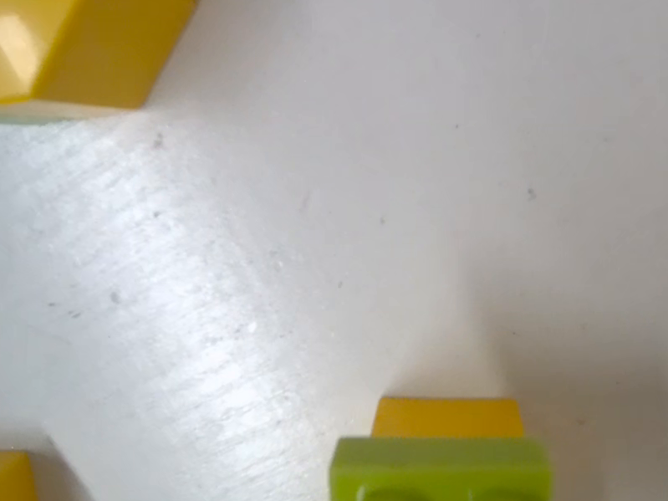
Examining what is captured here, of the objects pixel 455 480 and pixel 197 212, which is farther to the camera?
pixel 197 212

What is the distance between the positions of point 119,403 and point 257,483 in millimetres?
36

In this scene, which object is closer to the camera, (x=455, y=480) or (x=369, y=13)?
(x=455, y=480)

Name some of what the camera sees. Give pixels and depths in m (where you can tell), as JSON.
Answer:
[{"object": "lime plate", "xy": [437, 490], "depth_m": 0.075}, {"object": "yellow brick", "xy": [448, 418]}]

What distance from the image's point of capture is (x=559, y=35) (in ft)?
0.36

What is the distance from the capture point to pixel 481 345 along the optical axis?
0.12 meters

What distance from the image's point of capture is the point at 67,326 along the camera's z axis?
0.438 ft

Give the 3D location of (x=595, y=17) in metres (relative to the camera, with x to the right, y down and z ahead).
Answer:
(0.051, -0.041, 0.107)

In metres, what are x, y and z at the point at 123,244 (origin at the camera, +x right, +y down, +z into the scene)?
(-0.043, 0.000, 0.129)

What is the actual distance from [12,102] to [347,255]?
2.41 inches

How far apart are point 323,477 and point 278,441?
0.01 metres

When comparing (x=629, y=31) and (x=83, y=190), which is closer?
(x=629, y=31)

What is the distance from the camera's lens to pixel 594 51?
108mm

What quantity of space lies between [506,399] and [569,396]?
0.01 m

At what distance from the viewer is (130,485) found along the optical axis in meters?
0.14

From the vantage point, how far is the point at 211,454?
13.5cm

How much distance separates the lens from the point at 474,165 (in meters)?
0.12

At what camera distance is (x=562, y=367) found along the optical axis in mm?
120
